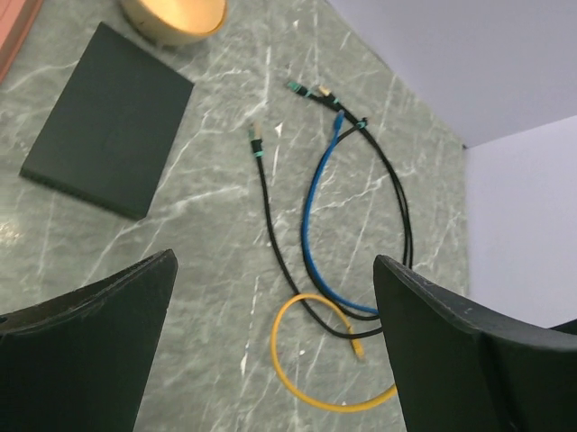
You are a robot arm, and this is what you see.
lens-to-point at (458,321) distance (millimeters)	78
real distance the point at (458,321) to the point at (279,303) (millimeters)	366
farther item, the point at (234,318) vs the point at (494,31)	point at (494,31)
